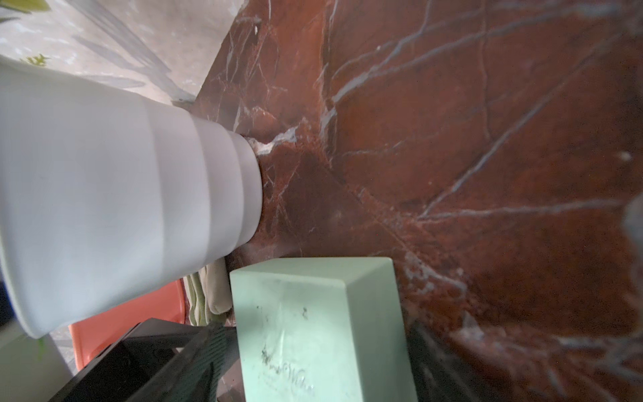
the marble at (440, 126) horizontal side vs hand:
Right.
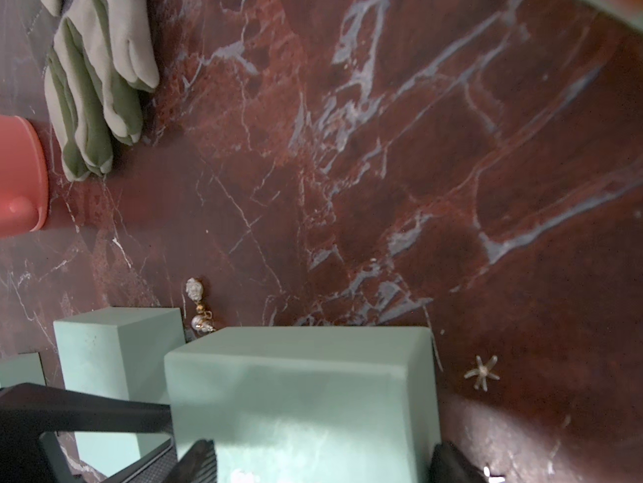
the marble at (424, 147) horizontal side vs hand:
Right.
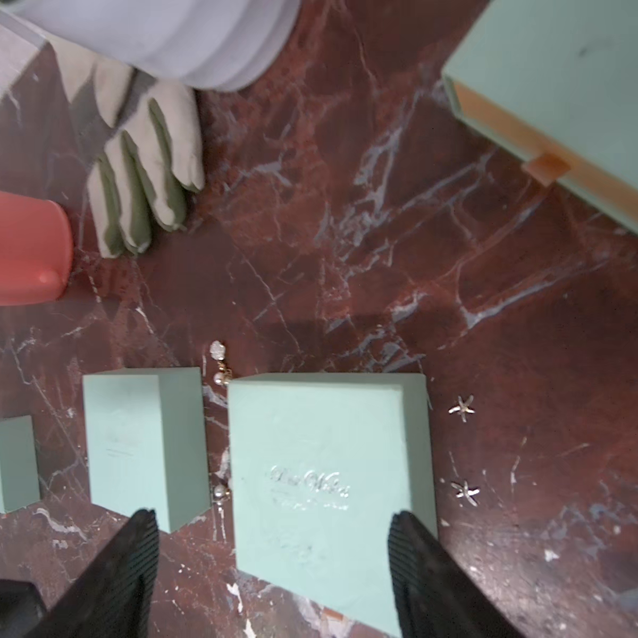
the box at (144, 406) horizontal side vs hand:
Left.
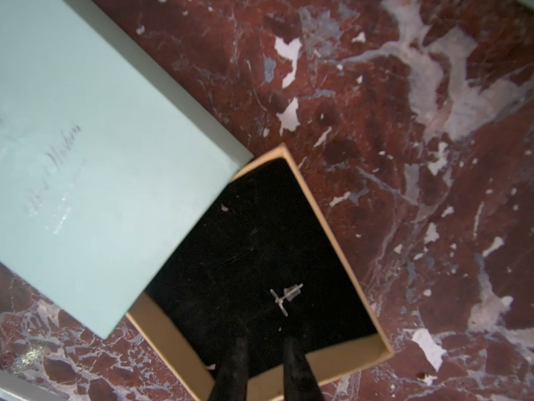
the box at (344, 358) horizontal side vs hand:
Right.
